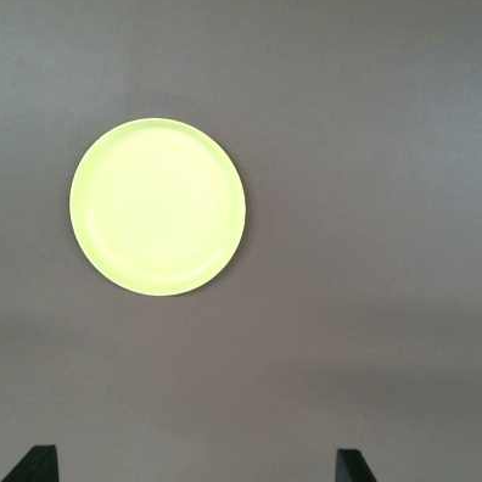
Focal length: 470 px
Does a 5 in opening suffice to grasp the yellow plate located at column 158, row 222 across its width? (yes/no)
no

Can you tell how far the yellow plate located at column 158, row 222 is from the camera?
20.2 in

